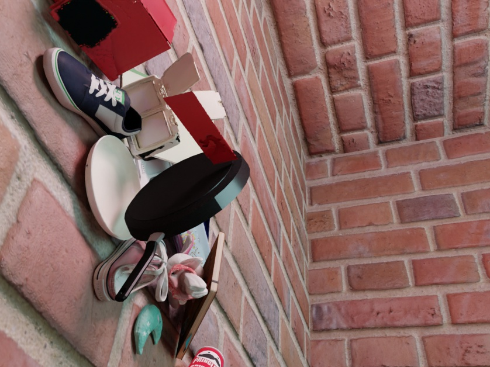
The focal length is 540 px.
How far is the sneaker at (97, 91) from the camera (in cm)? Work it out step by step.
Edge pixels: (43, 54), (139, 131)
Physical size parallel to the image plane ≈ 20.3 cm
Size in the image = √((139 - 43)² + (131 - 54)²) = 123 px
Depth = focal length × physical size / size in the image = 540 × 20.3 / 123 = 89.1 cm
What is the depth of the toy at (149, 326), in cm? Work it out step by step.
Edge pixels: (142, 307), (142, 353)
Physical size parallel to the image plane ≈ 8.5 cm
Size in the image = 353 - 307 = 46 px
Depth = focal length × physical size / size in the image = 540 × 8.5 / 46 = 99.8 cm
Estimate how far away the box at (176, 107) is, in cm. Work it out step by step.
Edge pixels: (122, 87), (232, 153)
Physical size parallel to the image plane ≈ 23.4 cm
Size in the image = √((232 - 122)² + (153 - 87)²) = 128 px
Depth = focal length × physical size / size in the image = 540 × 23.4 / 128 = 98.7 cm
